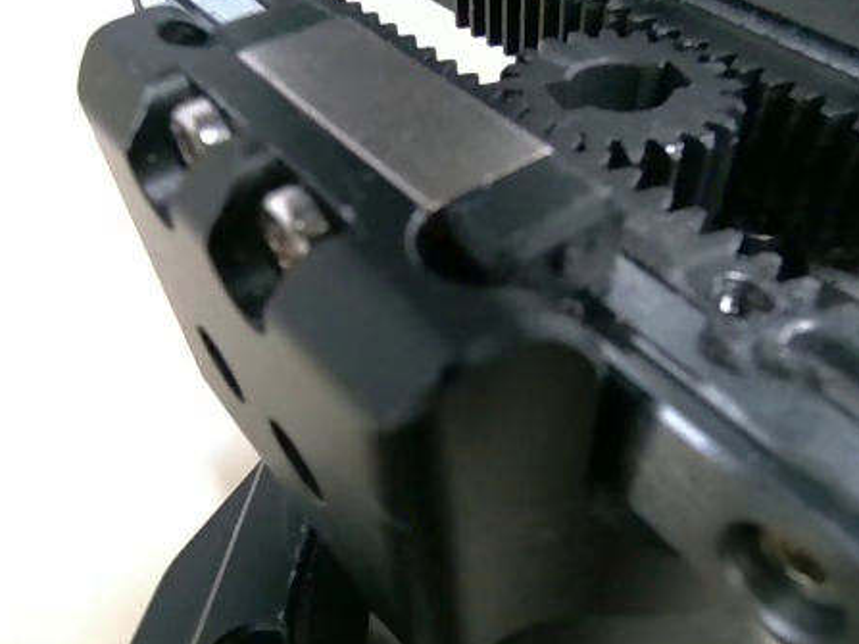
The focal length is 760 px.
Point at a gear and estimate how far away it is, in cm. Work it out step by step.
Pixel: (631, 99)
Opposite edges: (543, 43), (729, 163)
Size in pixels = sqrt((729 - 543)^2 + (163 - 43)^2) = 221 px
Physical size: about 1.9 cm
Depth = focal length * physical size / size in pixels = 760 * 1.9 / 221 = 6.5 cm
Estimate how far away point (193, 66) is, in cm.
5.9
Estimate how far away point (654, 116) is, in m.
0.059
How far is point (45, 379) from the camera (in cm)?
10.8
